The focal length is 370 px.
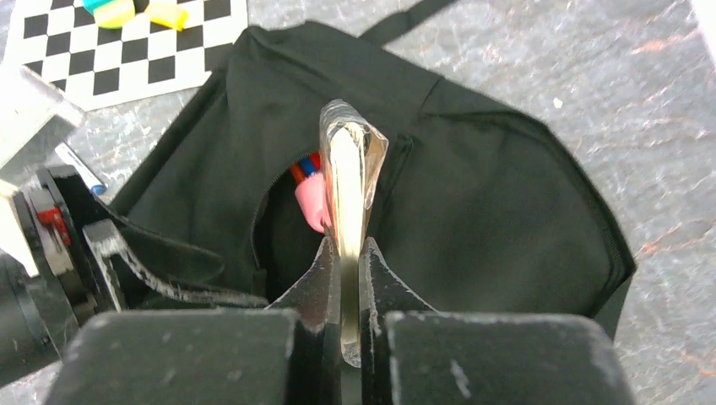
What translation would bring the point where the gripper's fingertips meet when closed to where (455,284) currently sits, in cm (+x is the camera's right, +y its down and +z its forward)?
(7.4, 4.2, 11.6)

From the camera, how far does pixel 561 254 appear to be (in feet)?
0.784

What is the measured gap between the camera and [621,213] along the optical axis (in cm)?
32.9

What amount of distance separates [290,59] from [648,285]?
14.75 inches

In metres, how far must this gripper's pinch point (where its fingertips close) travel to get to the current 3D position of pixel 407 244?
0.143

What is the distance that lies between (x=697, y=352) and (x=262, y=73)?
0.431 metres

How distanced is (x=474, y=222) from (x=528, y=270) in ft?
0.164

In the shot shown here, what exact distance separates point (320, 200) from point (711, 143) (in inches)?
14.34

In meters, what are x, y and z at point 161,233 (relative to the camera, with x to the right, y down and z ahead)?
(-0.159, 0.024, 0.297)

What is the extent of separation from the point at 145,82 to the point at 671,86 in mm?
572

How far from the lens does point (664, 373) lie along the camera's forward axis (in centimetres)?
29.2

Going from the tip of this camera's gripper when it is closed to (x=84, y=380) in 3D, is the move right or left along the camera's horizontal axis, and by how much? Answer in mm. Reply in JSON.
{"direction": "left", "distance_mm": 21}

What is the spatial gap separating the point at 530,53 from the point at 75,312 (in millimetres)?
432

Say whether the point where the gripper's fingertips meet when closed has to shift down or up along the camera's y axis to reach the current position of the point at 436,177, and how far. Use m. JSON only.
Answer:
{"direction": "up", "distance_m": 0.038}

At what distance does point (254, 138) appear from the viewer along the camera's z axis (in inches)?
12.12

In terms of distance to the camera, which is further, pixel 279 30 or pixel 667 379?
pixel 279 30

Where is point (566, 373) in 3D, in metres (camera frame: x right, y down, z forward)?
(0.018, 0.014, 0.031)

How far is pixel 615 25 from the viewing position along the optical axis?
0.379 meters

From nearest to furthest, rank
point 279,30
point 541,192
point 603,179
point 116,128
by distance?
1. point 541,192
2. point 603,179
3. point 279,30
4. point 116,128

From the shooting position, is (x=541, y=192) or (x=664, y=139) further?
(x=664, y=139)

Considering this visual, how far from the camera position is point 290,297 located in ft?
0.283

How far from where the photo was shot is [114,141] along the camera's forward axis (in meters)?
0.424

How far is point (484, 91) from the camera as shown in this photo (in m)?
0.378

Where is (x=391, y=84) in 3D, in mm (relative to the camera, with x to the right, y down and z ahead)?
(31, -106, 324)

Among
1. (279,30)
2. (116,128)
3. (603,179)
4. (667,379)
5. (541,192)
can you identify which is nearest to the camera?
(541,192)

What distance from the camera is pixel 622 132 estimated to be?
348 millimetres

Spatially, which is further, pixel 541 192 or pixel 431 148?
pixel 431 148
